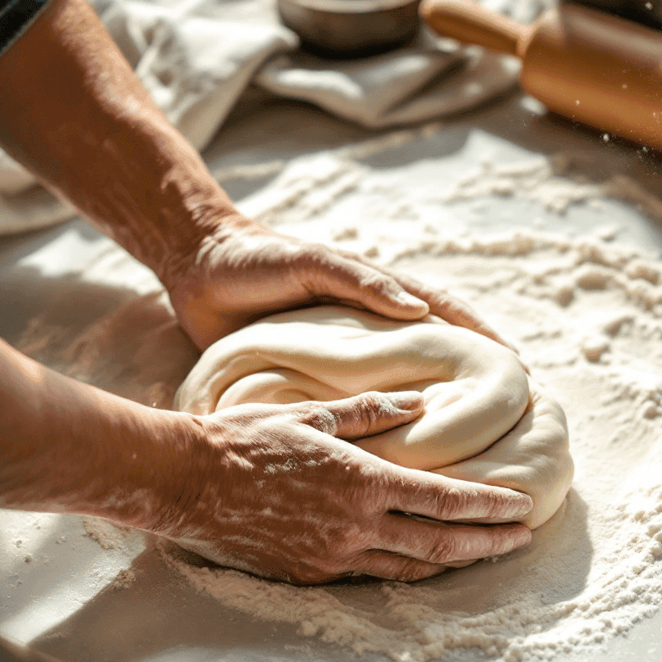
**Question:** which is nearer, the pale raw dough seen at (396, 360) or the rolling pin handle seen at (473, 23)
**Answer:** pale raw dough

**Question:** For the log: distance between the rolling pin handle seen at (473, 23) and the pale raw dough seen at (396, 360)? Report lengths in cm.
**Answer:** 38.8

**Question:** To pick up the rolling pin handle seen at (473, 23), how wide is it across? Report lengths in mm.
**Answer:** 30

